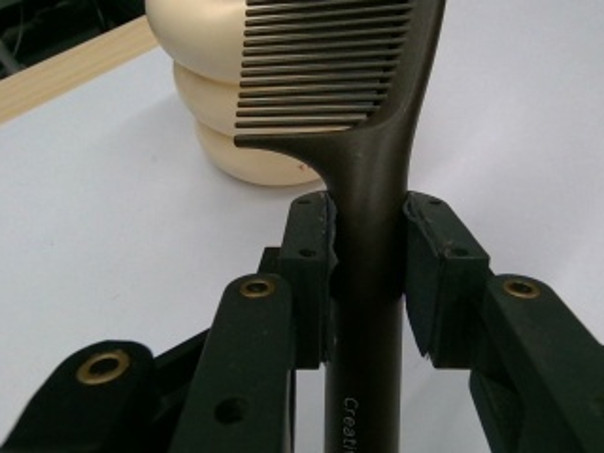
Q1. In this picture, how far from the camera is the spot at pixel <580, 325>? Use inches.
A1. 2.3 in

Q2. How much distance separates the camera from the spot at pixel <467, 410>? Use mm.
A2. 152 mm

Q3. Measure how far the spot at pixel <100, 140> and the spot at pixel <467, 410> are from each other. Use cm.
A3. 25.6 cm

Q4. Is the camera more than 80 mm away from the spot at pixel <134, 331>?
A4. yes

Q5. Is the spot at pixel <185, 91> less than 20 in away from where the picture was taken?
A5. yes

